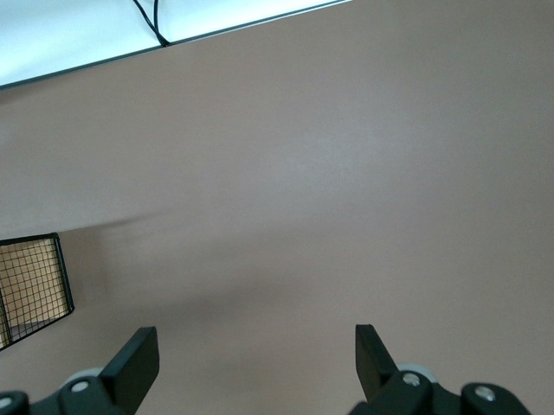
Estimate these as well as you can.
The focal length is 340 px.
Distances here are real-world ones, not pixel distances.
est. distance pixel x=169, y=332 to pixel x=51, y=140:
42.9 centimeters
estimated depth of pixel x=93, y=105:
62.1 centimeters
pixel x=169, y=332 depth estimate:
64.4 centimeters
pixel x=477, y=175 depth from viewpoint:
60.2 centimeters
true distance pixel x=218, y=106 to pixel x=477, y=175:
48.7 centimeters
